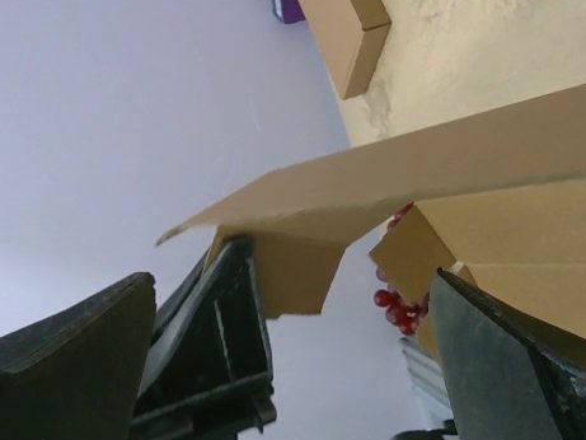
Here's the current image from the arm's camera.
The distance from the camera to the spot at pixel (228, 266) is 10.2 inches.
The spot at pixel (420, 433) lies at roughly 18.5 inches from the camera.
Out of the spot at pixel (547, 237) and the spot at pixel (413, 111), closest to the camera is the spot at pixel (547, 237).
